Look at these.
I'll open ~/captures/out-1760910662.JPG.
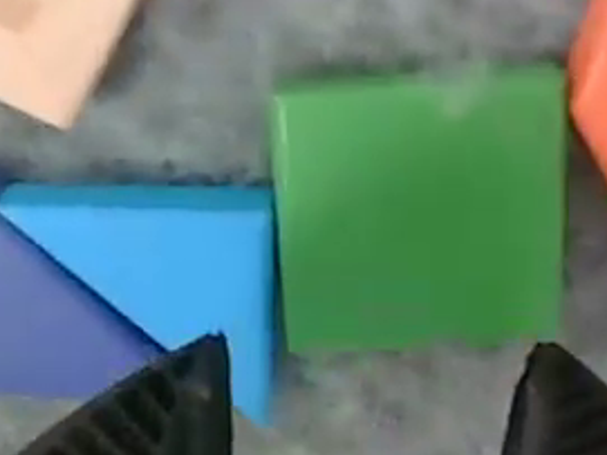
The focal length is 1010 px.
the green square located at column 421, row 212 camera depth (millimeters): 125
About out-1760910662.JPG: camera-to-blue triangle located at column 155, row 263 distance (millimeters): 133
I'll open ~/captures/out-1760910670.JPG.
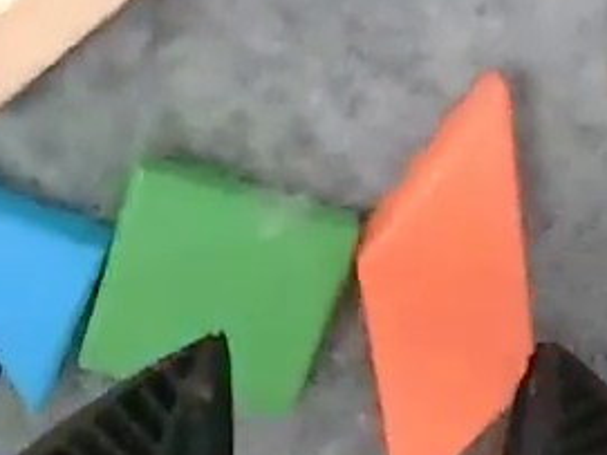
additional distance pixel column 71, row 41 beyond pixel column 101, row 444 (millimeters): 36
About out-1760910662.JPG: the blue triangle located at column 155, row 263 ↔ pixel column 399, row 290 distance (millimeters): 32
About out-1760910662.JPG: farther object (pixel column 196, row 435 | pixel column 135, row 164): pixel column 135, row 164
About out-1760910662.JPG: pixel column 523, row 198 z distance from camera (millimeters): 124
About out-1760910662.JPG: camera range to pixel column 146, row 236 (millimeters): 130
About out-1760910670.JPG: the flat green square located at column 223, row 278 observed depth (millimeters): 155
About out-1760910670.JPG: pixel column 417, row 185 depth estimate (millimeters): 152
